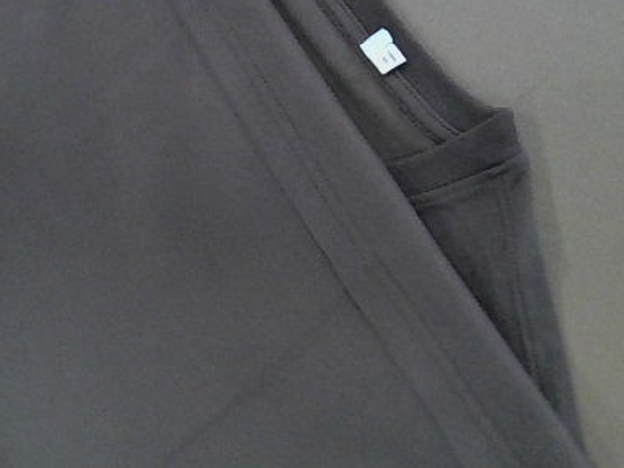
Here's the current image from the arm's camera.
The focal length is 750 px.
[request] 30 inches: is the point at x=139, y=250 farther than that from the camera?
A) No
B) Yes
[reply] A)
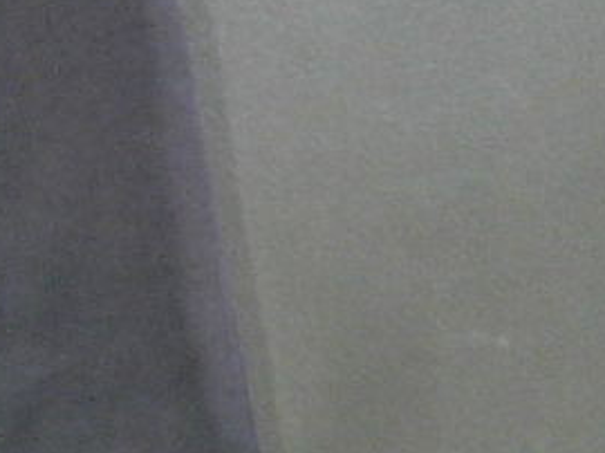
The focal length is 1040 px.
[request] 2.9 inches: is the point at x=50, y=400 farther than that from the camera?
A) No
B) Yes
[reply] B)
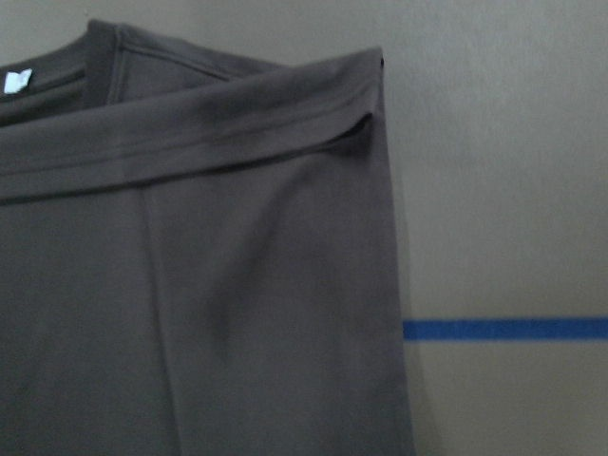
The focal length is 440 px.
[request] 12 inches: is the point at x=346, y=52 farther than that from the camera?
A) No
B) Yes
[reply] A)
